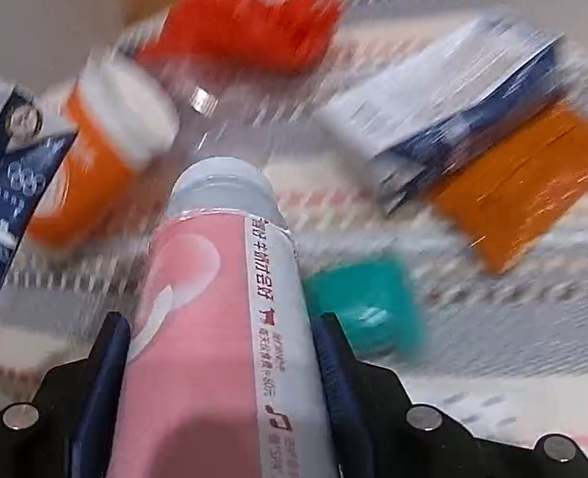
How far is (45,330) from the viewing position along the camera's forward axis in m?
0.272

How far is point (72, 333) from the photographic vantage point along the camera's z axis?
0.264m

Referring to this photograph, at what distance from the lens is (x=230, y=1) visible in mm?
278

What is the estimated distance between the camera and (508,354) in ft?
0.631

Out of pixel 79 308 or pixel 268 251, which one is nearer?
pixel 268 251

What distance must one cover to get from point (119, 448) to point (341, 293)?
0.430 ft

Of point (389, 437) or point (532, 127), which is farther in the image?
point (532, 127)

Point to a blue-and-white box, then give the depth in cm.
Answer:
(443, 97), 22.5 cm

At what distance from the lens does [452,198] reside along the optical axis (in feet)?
0.756

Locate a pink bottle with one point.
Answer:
[227, 406]

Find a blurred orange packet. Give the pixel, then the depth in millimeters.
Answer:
(528, 182), 219 millimeters

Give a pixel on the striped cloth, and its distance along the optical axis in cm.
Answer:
(535, 298), 20.0 cm

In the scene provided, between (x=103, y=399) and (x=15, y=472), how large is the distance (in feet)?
0.086

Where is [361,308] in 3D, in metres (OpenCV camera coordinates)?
(0.028, 0.028, 0.192)

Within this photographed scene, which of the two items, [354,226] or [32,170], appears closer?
[32,170]

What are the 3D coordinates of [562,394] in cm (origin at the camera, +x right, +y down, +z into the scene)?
(11.8, 6.7, 17.5)

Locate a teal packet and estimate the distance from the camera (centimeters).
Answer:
(366, 306), 19.2 centimeters

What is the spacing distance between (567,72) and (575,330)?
0.541ft

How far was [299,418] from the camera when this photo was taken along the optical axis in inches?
3.28

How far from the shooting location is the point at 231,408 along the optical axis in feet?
0.262

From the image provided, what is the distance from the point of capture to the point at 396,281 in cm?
19.7
